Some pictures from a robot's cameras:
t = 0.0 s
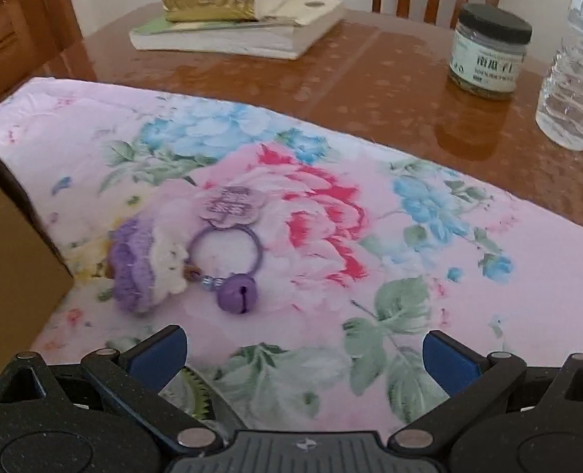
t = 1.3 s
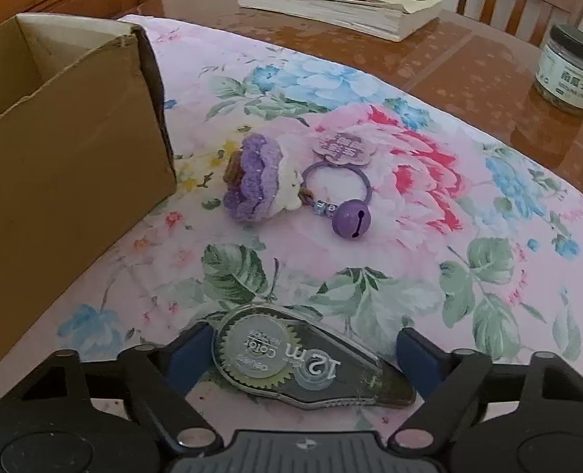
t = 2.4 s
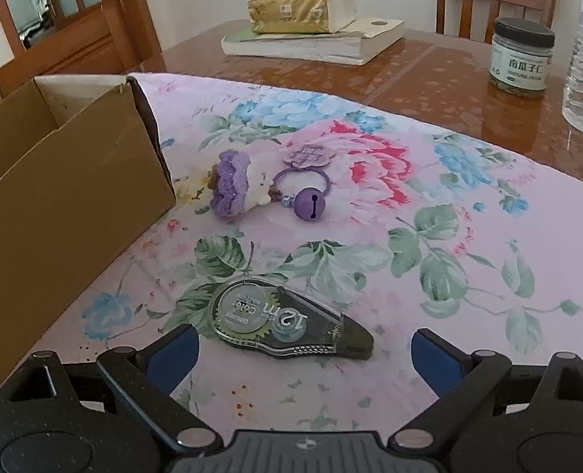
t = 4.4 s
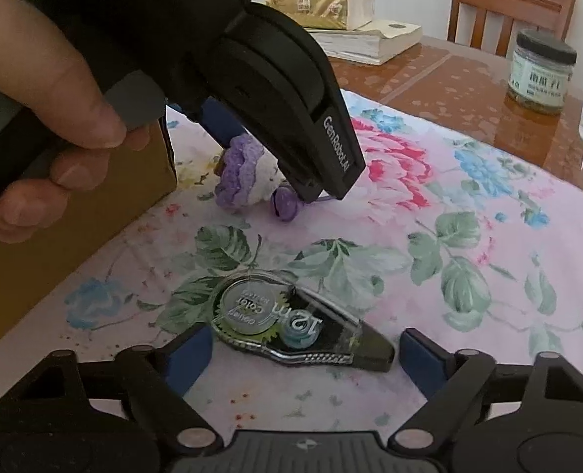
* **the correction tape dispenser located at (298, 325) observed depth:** 6.1 inches
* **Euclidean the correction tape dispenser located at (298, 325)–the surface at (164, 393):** 3.5 inches
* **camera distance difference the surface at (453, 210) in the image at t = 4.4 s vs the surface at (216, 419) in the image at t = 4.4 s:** 3.0 inches
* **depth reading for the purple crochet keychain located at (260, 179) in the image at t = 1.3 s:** 6.9 inches
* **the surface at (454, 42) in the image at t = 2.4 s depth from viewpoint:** 18.0 inches
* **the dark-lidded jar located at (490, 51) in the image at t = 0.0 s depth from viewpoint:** 10.0 inches
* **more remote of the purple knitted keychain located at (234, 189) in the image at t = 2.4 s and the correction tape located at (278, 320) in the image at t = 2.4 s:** the purple knitted keychain
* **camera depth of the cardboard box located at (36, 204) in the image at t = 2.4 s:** 6.8 inches
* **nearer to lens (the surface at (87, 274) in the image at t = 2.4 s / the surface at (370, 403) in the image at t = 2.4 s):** the surface at (370, 403) in the image at t = 2.4 s
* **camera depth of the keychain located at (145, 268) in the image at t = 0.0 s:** 6.3 inches
